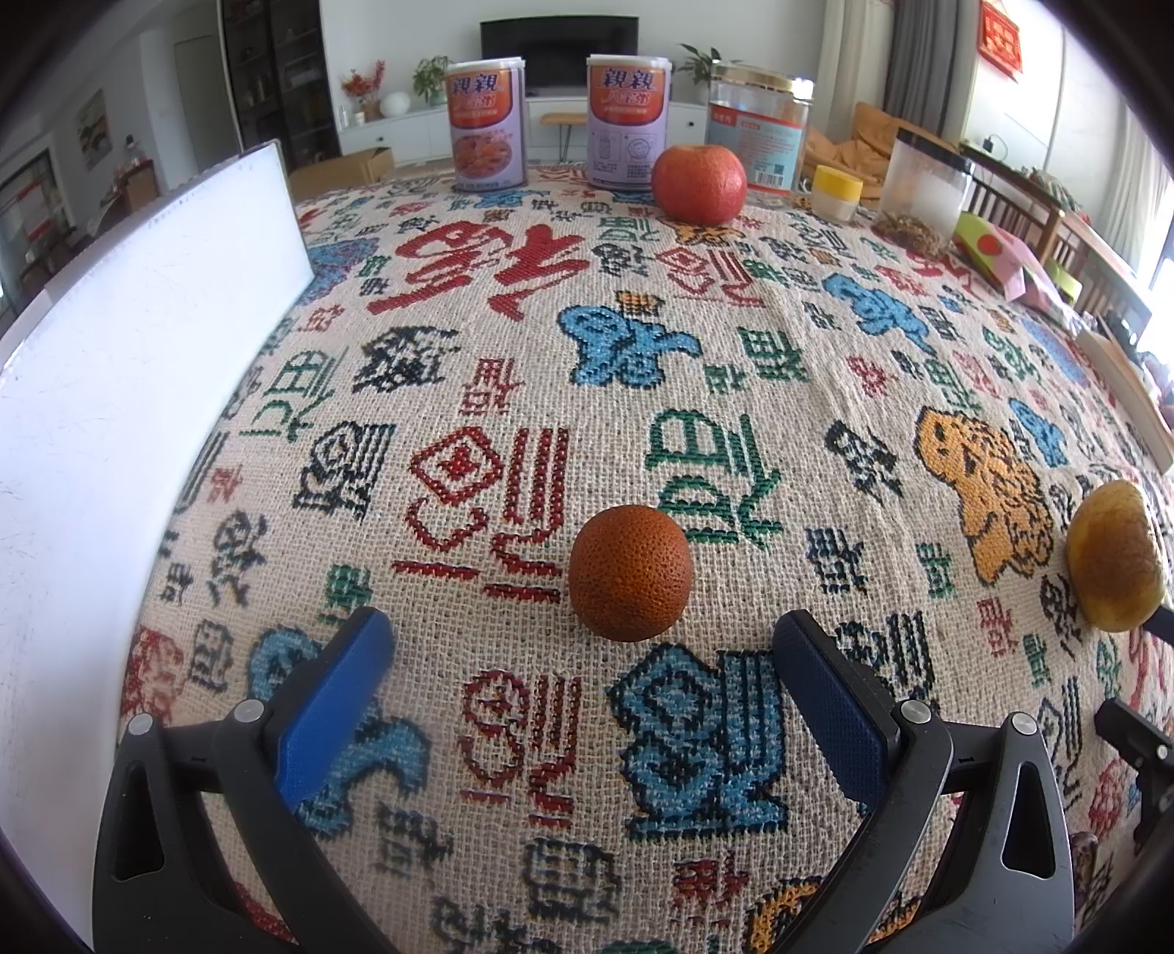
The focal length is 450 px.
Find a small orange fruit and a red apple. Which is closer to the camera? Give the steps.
Small orange fruit: pixel (629, 574), depth ≈ 9.2 cm
Red apple: pixel (698, 183), depth ≈ 23.7 cm
Compare the depths: 9.2 < 23.7
Answer: small orange fruit
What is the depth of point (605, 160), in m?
0.29
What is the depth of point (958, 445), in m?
0.15
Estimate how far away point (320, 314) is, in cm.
20.5
